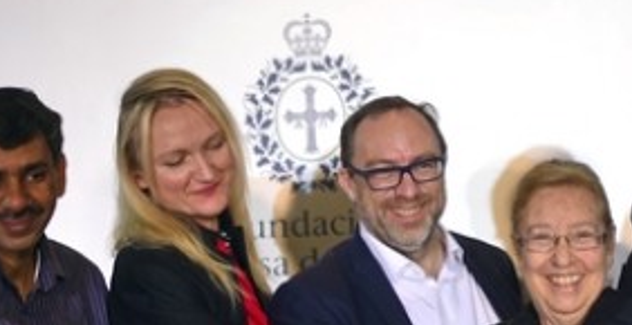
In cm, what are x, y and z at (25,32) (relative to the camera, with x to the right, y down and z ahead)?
(-76, -34, 330)

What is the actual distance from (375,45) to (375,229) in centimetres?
56

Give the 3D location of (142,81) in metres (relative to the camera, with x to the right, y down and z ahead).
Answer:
(-0.44, -0.21, 3.20)

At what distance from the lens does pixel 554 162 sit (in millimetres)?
2795

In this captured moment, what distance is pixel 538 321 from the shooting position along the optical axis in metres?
2.45

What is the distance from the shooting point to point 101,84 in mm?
3235

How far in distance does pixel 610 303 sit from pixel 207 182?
101 cm

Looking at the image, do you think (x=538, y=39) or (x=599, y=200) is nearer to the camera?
(x=599, y=200)

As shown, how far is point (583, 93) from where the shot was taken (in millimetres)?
3012

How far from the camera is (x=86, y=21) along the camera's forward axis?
3.27m

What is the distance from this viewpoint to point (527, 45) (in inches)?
121

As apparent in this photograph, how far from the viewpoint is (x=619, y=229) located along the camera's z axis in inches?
117

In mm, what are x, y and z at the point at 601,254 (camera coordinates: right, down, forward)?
(589, 190, 2431)

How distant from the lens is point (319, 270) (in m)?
2.85

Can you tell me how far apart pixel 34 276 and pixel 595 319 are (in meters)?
1.29

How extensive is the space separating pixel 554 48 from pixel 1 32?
57.4 inches

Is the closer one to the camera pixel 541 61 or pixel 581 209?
pixel 581 209

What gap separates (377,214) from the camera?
2811 mm

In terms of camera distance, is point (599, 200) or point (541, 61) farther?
point (541, 61)

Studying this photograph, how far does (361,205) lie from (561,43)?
0.69 metres

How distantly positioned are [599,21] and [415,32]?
0.48 m
